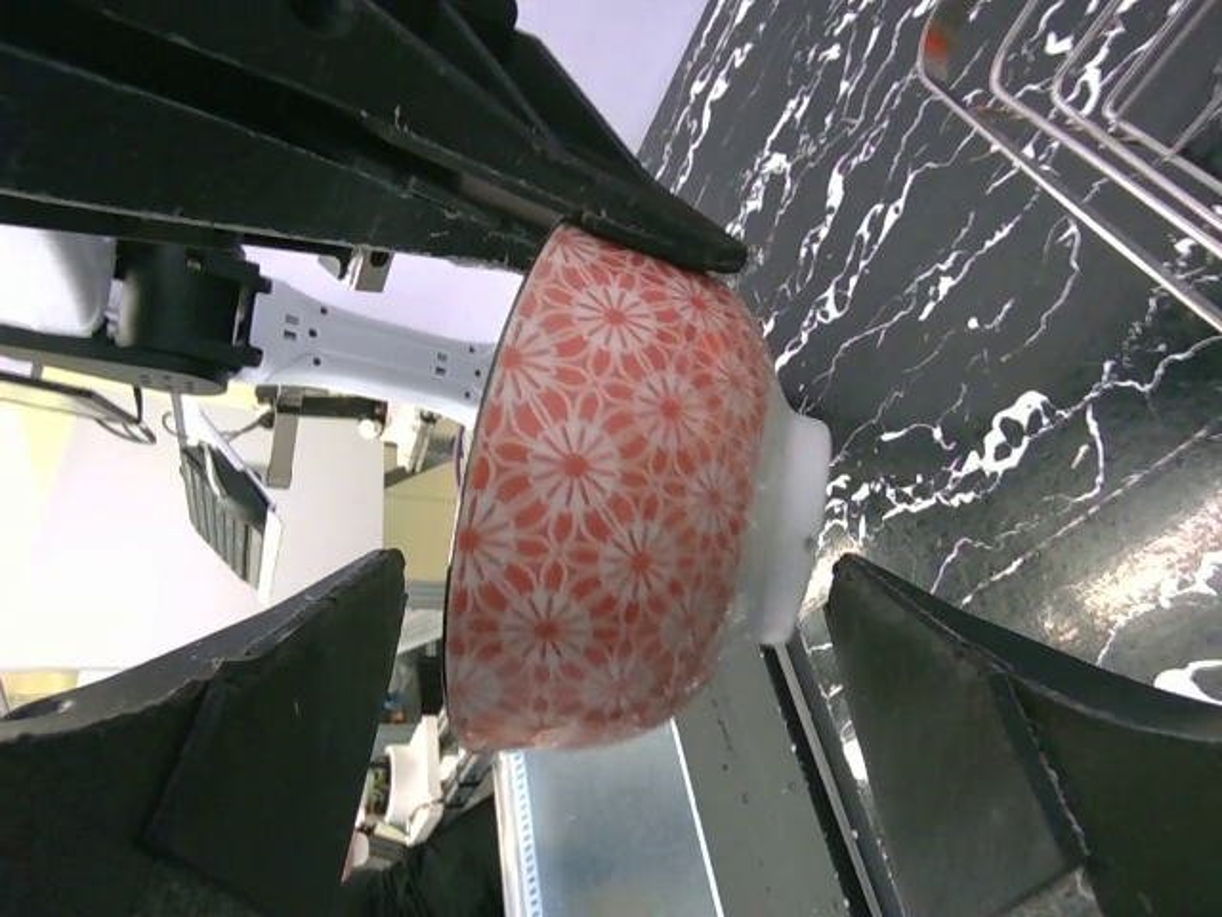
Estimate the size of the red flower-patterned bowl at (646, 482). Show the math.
True size: about 8.6 cm
Edges: (594, 743), (688, 271)
Apparent size = sqrt((688 - 594)^2 + (743 - 271)^2) = 481 px
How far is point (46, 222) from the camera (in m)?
0.120
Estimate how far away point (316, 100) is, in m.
0.120
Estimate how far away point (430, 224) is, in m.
0.133
